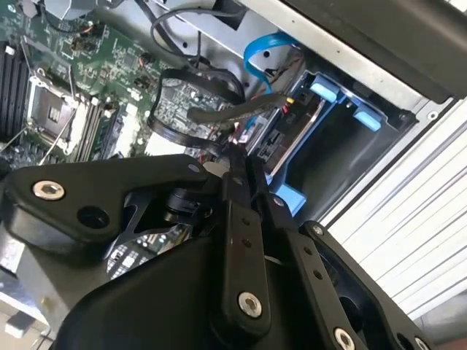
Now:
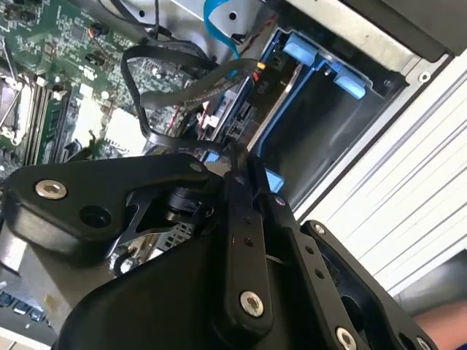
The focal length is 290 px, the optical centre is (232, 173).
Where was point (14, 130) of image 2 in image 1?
[67, 142]
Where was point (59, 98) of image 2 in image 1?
[109, 116]
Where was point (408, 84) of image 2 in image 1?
[418, 121]
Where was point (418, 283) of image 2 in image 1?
[444, 310]
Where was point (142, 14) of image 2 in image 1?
[185, 45]
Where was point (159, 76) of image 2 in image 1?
[197, 99]
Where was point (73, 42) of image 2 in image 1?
[124, 68]
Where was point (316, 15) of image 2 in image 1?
[338, 63]
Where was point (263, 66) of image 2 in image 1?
[292, 101]
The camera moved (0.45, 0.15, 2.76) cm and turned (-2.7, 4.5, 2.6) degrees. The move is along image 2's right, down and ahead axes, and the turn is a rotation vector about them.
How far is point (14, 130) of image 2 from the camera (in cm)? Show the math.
Same point in image 1: (67, 142)
Lens distortion: small
Corrected for the turn = (67, 142) rotated by (2.7, -4.5, -2.6) degrees = (33, 135)
Parallax in x = 33 − 14 = 19 px
Pixels from centre = 33 − 232 = -199 px
Depth = (focal length × move right − pixels from centre × move ahead) / parallax = (290 × 0.45 − (-199) × 2.76) / 19 = (130.5 − (-549.24)) / 19 = 679.74 / 19 = 35.8 cm
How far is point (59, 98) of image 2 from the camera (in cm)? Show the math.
Same point in image 1: (109, 116)
Lens distortion: small
Corrected for the turn = (109, 116) rotated by (2.7, -4.5, -2.6) degrees = (77, 106)
Parallax in x = 77 − 59 = 18 px
Pixels from centre = 77 − 232 = -155 px
Depth = (focal length × move right − pixels from centre × move ahead) / parallax = (290 × 0.45 − (-155) × 2.76) / 18 = (130.5 − (-427.8)) / 18 = 558.3 / 18 = 31.0 cm
